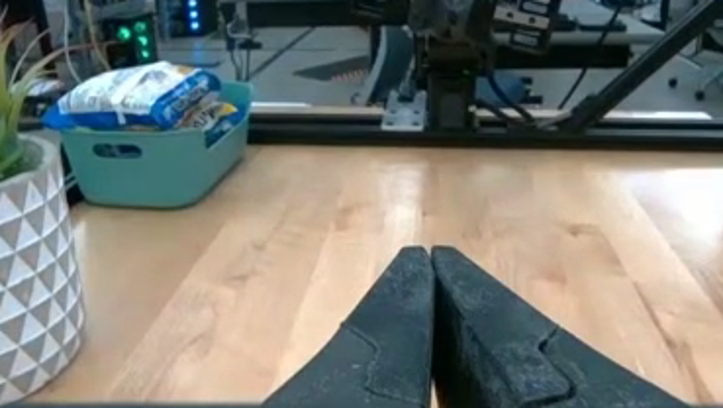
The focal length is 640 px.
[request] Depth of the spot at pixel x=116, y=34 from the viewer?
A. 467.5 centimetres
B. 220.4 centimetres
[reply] A. 467.5 centimetres
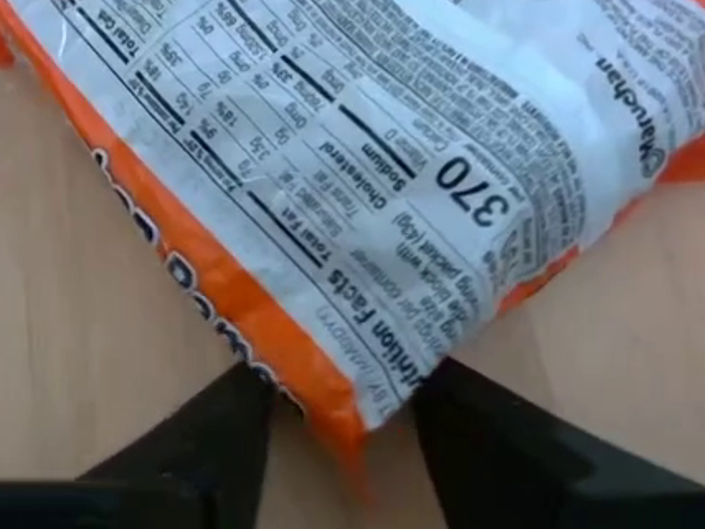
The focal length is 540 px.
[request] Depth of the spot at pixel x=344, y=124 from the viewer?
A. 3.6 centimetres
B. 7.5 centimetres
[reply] B. 7.5 centimetres
